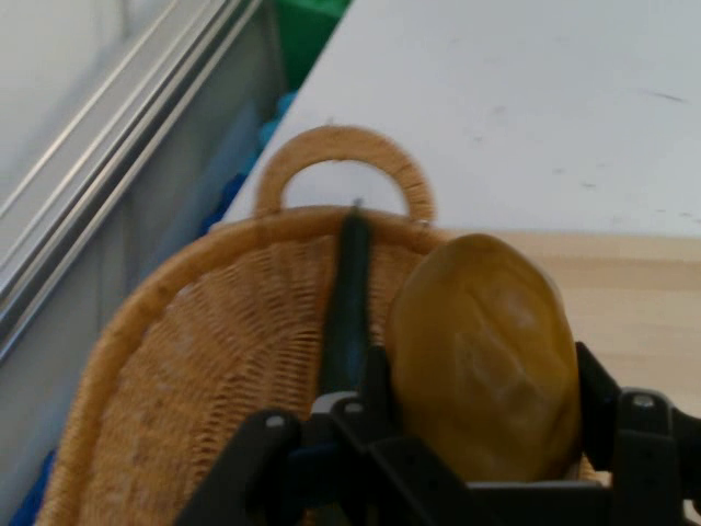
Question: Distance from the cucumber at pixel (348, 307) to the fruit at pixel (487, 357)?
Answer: 22.2 centimeters

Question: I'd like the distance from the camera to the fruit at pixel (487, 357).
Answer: 14.5 centimeters

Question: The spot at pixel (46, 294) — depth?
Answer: 58.0 centimeters

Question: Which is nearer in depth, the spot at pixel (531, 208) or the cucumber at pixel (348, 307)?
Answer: the cucumber at pixel (348, 307)

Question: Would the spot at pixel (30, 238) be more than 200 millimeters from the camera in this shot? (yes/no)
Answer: yes

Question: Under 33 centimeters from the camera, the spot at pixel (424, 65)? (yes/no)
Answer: no

